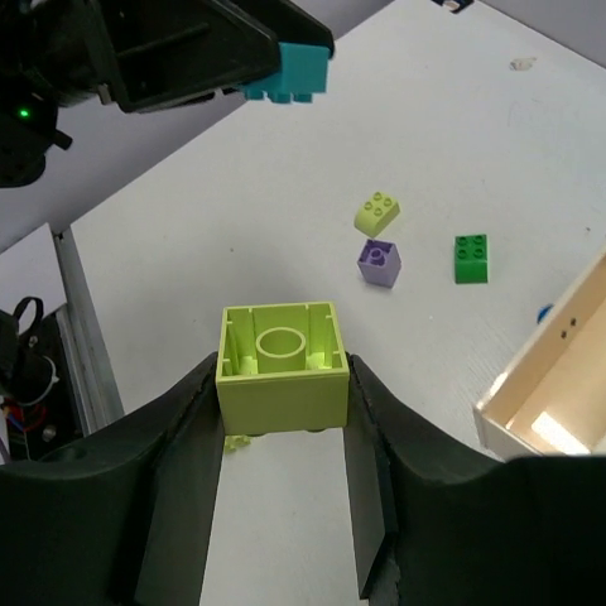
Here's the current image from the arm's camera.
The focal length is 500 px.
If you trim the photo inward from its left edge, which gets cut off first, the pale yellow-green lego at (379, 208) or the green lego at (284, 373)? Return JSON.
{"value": "the green lego"}
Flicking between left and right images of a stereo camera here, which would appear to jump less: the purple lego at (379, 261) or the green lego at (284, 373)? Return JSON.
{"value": "the purple lego"}
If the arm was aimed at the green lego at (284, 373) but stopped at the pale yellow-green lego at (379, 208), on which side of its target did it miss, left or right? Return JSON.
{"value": "right"}
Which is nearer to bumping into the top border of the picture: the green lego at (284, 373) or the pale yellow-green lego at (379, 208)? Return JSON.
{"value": "the pale yellow-green lego"}
